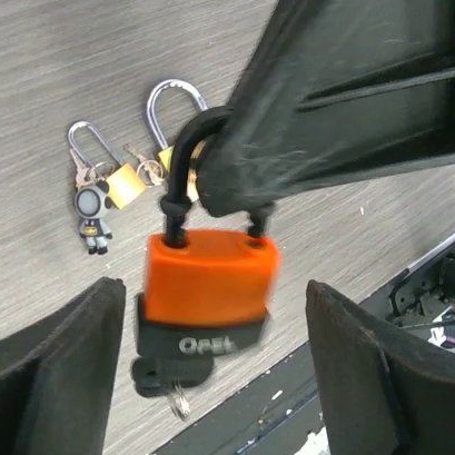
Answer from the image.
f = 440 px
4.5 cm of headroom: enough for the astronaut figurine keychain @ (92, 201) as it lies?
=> Yes.
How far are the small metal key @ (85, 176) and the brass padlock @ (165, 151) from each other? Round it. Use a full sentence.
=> A straight line from the small metal key @ (85, 176) to the brass padlock @ (165, 151) would be 7 cm long.
